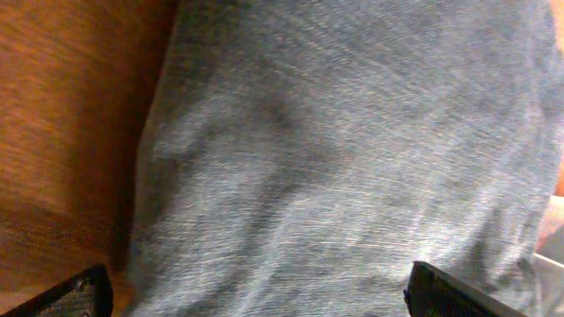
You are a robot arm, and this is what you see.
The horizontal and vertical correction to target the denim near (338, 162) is 0.028 metres to the right and 0.027 metres up.
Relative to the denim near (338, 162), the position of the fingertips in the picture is lower.
